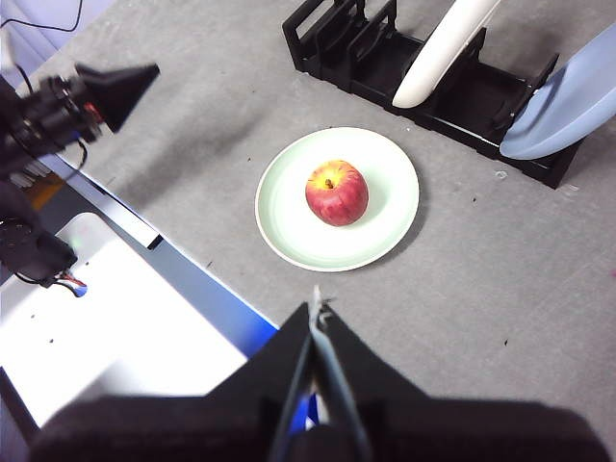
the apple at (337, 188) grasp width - 75 millimetres
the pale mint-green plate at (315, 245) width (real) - 199 millimetres
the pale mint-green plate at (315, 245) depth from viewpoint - 520 millimetres
